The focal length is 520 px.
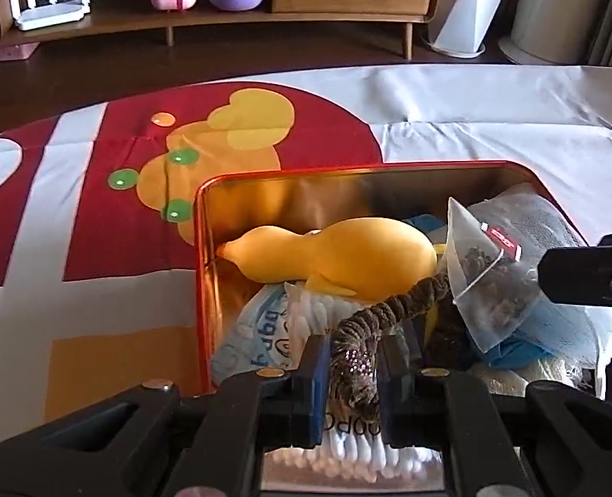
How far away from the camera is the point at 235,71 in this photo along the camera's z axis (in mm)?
1464

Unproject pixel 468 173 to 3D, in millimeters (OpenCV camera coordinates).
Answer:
(90, -41, 274)

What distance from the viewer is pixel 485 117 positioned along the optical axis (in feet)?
1.41

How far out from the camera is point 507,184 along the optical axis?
0.912 ft

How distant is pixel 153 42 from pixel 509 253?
1.65 m

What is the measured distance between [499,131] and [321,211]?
22.3 cm

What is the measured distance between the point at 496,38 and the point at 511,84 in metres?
1.55

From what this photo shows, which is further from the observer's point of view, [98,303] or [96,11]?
[96,11]

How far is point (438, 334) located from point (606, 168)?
29.6cm

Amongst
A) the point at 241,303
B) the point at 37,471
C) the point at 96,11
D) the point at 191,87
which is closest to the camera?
the point at 37,471

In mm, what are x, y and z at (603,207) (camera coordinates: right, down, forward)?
(229, -30, 351)

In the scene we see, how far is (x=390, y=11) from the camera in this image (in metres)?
1.48

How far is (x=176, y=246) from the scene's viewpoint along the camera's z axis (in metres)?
0.30

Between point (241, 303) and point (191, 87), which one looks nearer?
point (241, 303)

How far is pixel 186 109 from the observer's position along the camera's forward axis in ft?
1.34

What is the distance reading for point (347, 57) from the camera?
1567mm

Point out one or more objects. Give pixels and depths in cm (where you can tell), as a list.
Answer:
- gourd [351,259]: 22.5 cm
- tin [203,290]: 19.9 cm
- braided cord [358,345]
- tea bag [489,290]: 19.5 cm

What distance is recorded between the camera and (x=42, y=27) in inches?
53.24
